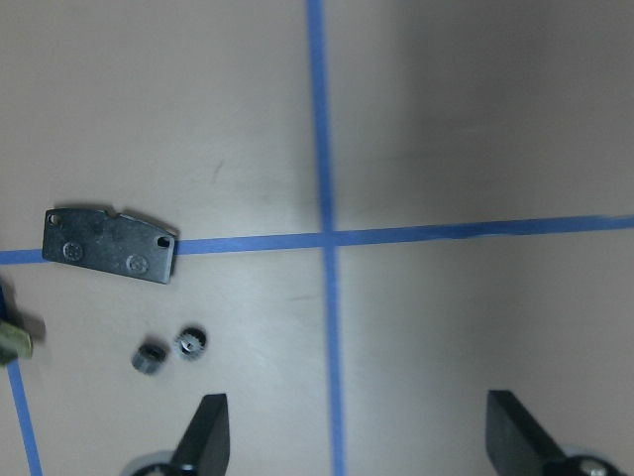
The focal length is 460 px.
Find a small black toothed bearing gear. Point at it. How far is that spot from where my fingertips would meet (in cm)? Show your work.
Where the fingertips would meet: pixel (355, 404), depth ≈ 16.0 cm
Small black toothed bearing gear: pixel (190, 342), depth ≈ 35.1 cm
Forward = object depth - fingertip depth = 35.1 - 16.0 = 19.1 cm
Right of the fingertips ≈ -11.2 cm
Down from the fingertips ≈ 2.2 cm
Distance = √(forward² + right² + down²) = √(19.1² + (-11.2)² + 2.2²) = 22.3 cm
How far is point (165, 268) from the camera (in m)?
0.34
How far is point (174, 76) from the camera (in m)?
0.33
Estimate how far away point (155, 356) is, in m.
0.36
